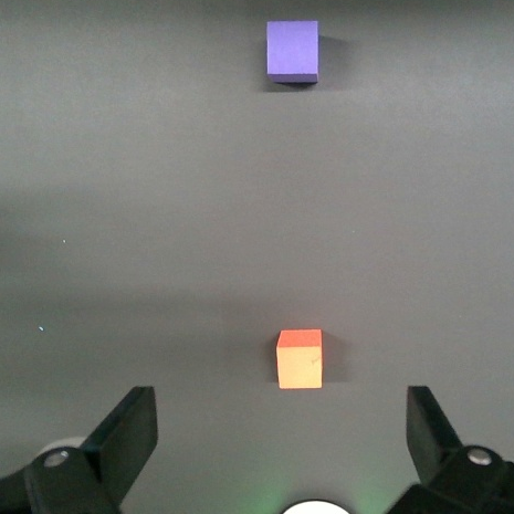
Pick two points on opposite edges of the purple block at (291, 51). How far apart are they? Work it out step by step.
Physical span ≈ 5.9 cm
Opposite edges: (268, 51), (317, 51)
Span in the image = 317 − 268 = 49 px
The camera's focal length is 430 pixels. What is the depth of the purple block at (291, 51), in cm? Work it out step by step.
Depth = focal length × physical span / span in the image = 430 × 5.9 / 49 = 51.8 cm
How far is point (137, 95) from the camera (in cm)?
58.5
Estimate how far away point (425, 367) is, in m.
0.64
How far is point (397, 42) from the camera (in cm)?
55.2
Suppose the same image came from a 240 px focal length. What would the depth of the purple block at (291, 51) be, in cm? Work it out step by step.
Depth = focal length × physical span / span in the image = 240 × 5.9 / 49 = 28.9 cm
